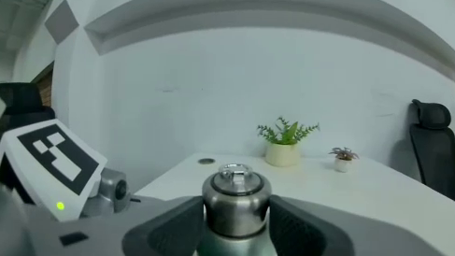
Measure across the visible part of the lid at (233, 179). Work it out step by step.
True size ≈ 4.2 cm
Opposite edges: (211, 179), (262, 179)
Size in pixels = 262 - 211 = 51 px
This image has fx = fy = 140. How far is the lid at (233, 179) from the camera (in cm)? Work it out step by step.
Distance = focal length * true size / size in pixels = 140 * 4.2 / 51 = 11.5 cm
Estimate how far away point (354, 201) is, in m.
0.243
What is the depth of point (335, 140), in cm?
55.3
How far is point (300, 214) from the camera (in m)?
0.072
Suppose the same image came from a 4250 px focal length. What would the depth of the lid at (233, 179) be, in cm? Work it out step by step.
Distance = focal length * true size / size in pixels = 4250 * 4.2 / 51 = 350.0 cm
